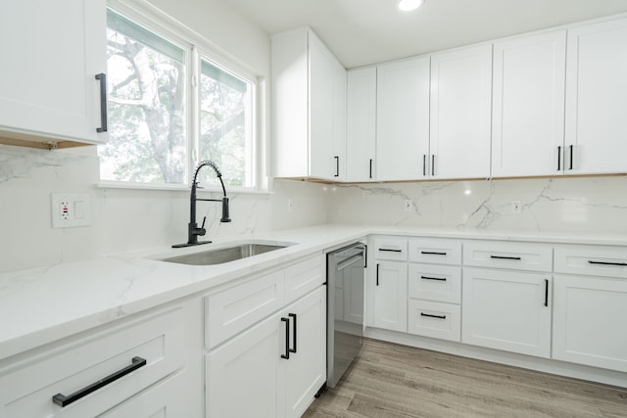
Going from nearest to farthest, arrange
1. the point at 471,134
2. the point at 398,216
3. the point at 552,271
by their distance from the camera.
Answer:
the point at 552,271, the point at 471,134, the point at 398,216

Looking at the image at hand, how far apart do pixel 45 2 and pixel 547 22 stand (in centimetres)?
287

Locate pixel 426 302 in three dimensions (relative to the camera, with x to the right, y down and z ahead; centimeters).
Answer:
(89, 74, 237)

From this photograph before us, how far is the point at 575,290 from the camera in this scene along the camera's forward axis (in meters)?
1.97

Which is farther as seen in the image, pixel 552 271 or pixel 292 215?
pixel 292 215

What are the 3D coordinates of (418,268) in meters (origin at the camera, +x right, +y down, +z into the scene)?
(0.83, 0.47, 2.39)

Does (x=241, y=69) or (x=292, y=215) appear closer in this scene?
(x=241, y=69)

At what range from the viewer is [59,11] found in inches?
33.2

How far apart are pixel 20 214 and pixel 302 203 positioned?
79.8 inches

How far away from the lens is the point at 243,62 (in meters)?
2.08

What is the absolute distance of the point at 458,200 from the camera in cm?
281

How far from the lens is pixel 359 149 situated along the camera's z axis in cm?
291

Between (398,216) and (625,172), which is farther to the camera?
(398,216)

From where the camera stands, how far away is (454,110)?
2547 mm

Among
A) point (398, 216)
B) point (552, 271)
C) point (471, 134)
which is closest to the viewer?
point (552, 271)

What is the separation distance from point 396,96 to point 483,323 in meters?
1.99

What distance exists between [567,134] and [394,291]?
173 centimetres

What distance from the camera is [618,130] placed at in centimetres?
210

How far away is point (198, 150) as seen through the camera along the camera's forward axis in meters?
1.77

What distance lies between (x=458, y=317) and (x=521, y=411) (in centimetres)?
67

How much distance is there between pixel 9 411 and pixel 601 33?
3.41 meters

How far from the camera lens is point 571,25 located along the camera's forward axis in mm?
2193

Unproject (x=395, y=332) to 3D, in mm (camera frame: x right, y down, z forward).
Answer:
(681, 1027, 2523)
